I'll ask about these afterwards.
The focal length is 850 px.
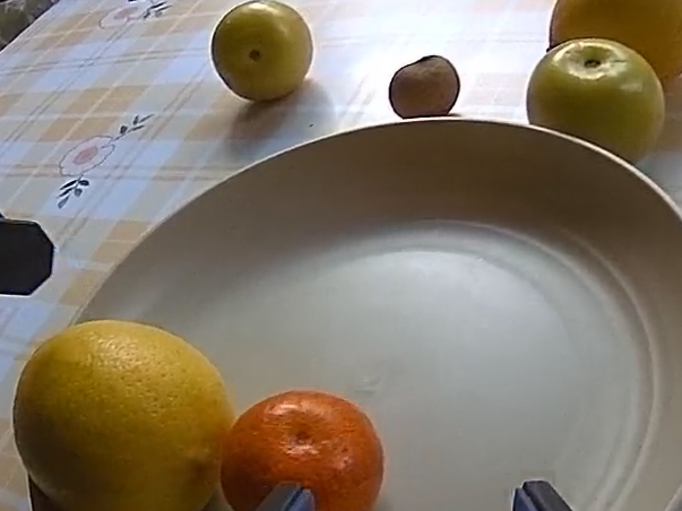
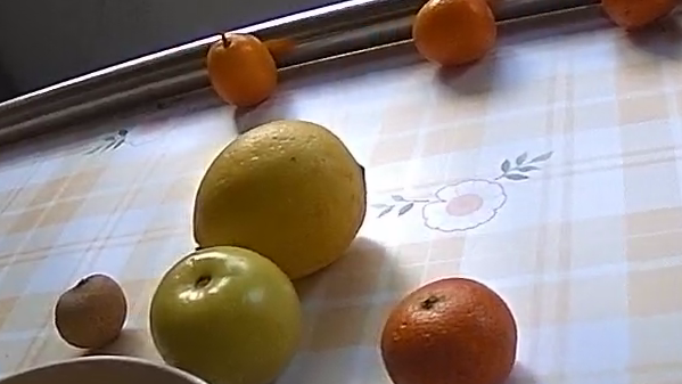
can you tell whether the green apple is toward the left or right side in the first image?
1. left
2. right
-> 2
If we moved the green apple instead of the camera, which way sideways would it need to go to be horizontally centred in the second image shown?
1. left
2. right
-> 2
